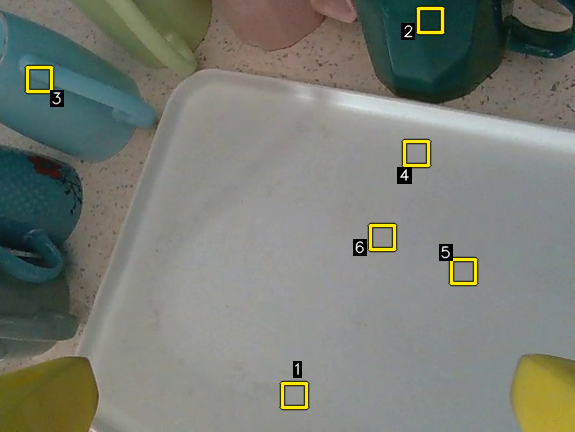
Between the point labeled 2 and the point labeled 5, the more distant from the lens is the point labeled 5.
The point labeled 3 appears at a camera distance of 27.2 cm.
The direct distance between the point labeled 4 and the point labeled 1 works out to 16.4 cm.
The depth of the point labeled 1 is 25.6 cm.
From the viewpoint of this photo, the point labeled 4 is 25.7 cm away.
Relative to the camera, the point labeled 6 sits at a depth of 25.5 cm.
